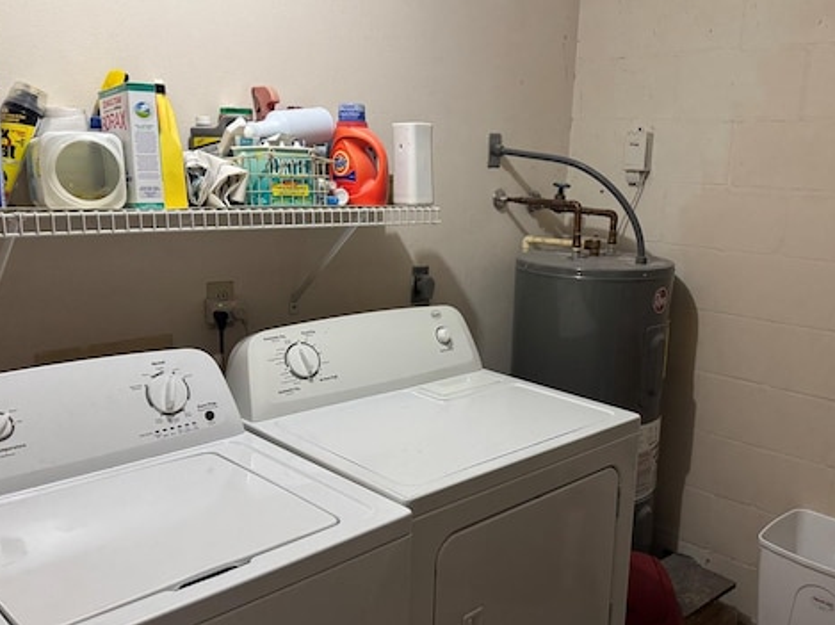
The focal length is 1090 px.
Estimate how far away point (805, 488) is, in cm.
272.6
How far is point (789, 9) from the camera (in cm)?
257.7
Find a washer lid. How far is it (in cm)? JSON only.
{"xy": [123, 538], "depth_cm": 162.1}
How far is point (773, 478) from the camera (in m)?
2.786
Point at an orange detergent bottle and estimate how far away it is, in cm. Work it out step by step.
Location: (358, 157)
Edges: (344, 104), (371, 203)
Size in the image = sqrt((371 - 344)^2 + (203 - 104)^2) = 103 px
Physical size: about 20.9 cm
Depth = focal length * physical size / size in the image = 1090 * 20.9 / 103 = 221.2 cm
